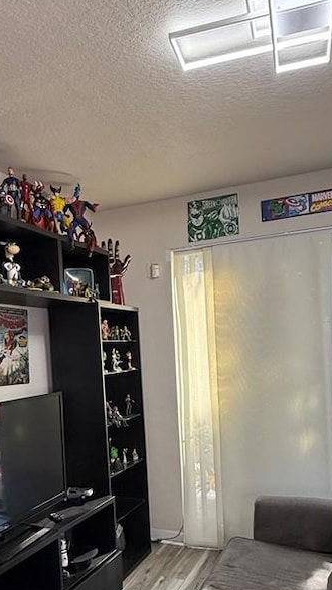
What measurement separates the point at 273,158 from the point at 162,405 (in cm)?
178

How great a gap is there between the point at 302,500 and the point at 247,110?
1.91 meters

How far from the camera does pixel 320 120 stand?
243 centimetres

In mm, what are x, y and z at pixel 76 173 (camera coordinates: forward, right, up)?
(2810, -523, 676)

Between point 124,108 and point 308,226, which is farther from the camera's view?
point 308,226

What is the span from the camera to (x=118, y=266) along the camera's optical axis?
324cm

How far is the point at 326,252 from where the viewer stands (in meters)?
3.01

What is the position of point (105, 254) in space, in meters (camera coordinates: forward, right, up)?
(3.05, -0.40, 0.23)

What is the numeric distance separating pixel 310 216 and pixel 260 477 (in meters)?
1.75

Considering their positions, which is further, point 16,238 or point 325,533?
point 16,238

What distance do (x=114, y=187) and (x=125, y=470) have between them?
1891 millimetres

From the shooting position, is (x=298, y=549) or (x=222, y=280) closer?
(x=298, y=549)

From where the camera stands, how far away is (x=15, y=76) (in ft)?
6.15

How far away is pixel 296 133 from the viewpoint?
2.55 m

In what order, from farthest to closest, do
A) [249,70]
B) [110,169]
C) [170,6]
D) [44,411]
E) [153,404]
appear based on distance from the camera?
[153,404], [110,169], [44,411], [249,70], [170,6]

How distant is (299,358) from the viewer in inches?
118

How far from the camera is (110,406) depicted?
3.08m

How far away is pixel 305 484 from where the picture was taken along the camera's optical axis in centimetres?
287

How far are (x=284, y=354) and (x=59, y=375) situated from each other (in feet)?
4.80

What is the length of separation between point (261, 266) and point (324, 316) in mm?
523

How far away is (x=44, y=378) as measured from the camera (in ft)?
9.03

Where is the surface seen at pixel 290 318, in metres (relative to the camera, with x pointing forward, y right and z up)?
(3.05, 0.81, -0.18)

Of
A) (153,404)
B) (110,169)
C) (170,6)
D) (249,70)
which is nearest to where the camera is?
(170,6)
